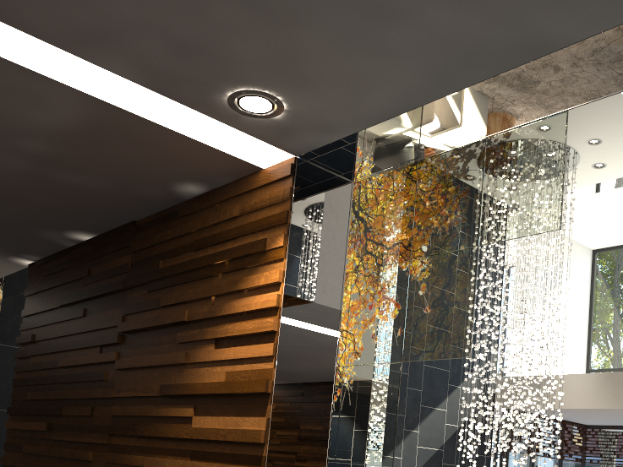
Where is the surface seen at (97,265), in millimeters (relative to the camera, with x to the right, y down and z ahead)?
(-1195, 182, 4136)

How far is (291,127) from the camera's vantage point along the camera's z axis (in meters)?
2.72

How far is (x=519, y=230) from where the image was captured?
11.6ft

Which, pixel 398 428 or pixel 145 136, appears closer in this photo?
pixel 145 136

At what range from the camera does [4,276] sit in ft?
17.8

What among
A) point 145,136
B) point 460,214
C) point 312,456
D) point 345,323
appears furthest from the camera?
point 345,323

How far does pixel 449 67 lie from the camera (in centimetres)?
226

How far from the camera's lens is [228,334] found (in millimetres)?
2924

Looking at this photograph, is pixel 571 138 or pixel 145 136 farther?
pixel 571 138

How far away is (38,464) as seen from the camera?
4084 millimetres

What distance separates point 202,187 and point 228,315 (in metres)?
0.65

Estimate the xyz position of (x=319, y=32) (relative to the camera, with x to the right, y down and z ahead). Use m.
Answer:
(0.02, -0.54, 2.16)

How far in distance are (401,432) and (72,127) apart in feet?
24.0

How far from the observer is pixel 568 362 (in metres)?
12.2

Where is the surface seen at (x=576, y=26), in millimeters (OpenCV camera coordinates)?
(682, -517, 2026)

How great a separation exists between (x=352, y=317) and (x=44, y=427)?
1.92 metres

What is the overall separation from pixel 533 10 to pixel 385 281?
231 centimetres

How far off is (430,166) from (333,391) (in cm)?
170

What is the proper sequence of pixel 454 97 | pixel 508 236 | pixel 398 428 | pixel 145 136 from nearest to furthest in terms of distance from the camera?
1. pixel 454 97
2. pixel 145 136
3. pixel 508 236
4. pixel 398 428

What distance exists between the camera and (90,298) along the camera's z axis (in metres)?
4.08

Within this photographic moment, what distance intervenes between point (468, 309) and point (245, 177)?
130cm

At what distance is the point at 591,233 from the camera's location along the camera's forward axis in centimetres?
1242

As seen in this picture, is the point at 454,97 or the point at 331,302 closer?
the point at 454,97
